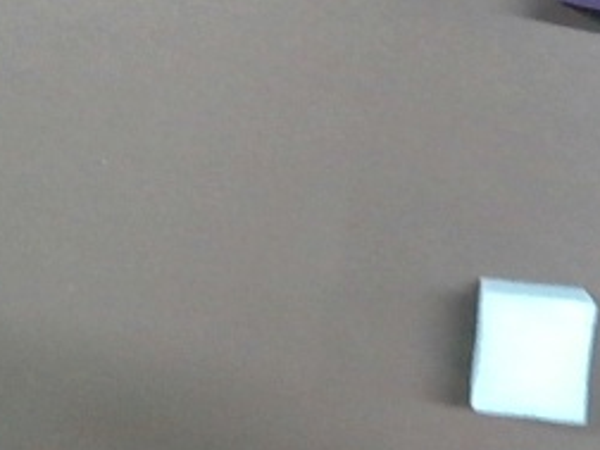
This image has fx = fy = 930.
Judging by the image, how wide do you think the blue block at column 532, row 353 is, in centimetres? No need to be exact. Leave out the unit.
6

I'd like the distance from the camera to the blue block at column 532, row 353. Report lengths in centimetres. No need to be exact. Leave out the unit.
48

